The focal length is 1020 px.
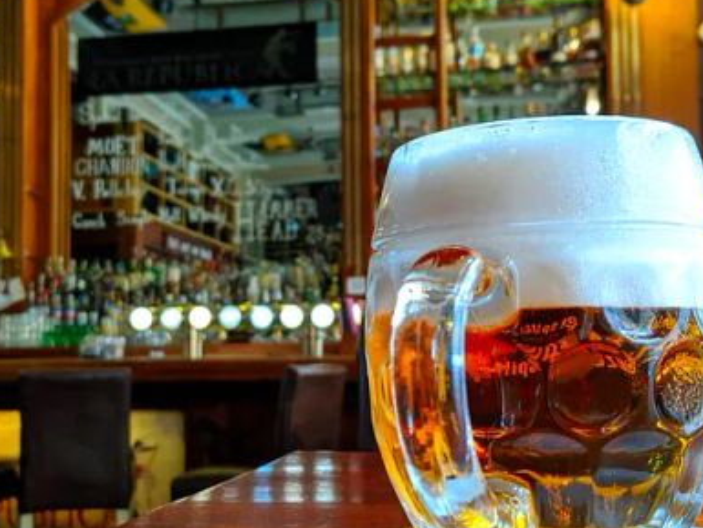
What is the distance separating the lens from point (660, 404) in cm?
50

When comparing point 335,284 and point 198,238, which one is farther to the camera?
point 198,238

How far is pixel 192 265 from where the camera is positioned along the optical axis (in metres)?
7.10

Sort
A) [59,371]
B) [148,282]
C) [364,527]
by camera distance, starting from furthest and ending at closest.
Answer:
1. [148,282]
2. [59,371]
3. [364,527]

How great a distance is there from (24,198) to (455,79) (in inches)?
107

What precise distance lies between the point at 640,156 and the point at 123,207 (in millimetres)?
6731

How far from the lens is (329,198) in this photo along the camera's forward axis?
24.7 ft

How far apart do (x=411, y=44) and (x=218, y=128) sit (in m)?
6.89

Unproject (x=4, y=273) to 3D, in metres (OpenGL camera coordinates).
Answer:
(-2.12, -0.05, -6.12)

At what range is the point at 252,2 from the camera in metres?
9.09

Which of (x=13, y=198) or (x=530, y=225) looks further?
(x=13, y=198)

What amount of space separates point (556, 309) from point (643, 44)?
6489 millimetres

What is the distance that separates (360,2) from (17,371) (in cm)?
337

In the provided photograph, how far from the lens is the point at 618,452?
1.59 ft

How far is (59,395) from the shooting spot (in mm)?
3144

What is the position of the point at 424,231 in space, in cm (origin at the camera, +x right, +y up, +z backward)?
(3, 2, -50)

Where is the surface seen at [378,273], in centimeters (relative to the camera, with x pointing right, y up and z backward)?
(1, 0, -53)

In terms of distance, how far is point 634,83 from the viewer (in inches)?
234

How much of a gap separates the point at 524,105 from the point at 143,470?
368 centimetres

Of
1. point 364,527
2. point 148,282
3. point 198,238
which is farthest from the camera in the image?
point 198,238

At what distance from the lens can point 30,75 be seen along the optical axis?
6.38 metres

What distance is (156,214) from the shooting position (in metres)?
8.46
